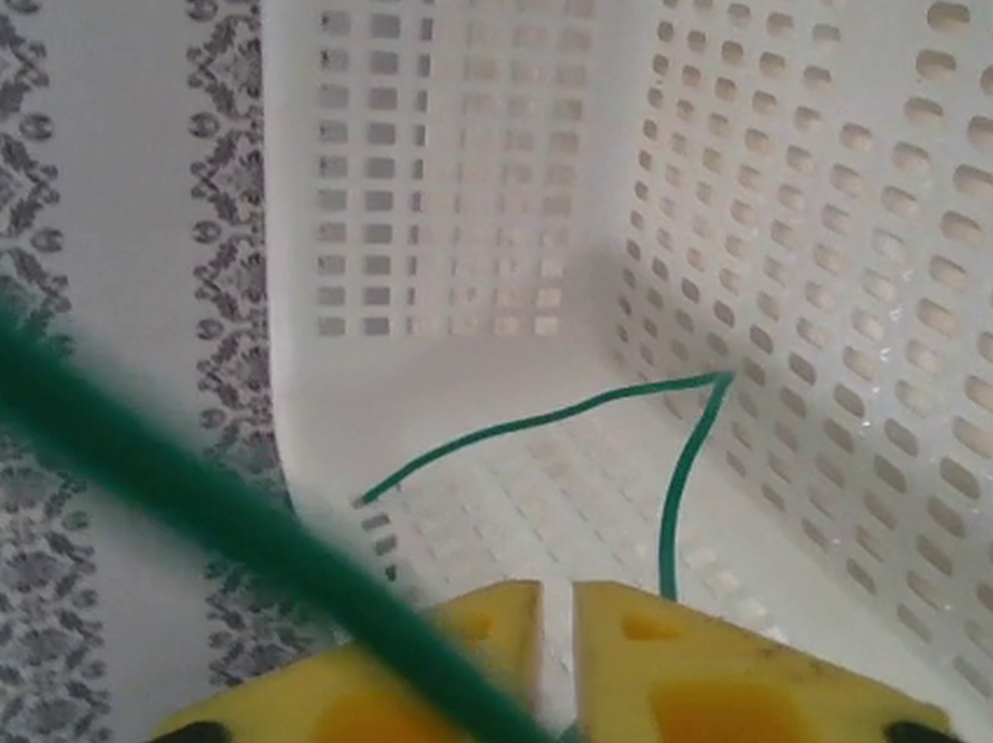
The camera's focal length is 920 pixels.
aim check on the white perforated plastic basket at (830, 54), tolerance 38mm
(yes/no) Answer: no
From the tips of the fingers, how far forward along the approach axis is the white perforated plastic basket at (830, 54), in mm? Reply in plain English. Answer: Ignoring sideways offset, the white perforated plastic basket at (830, 54) is ahead of the fingertips along the tool axis by 138mm.
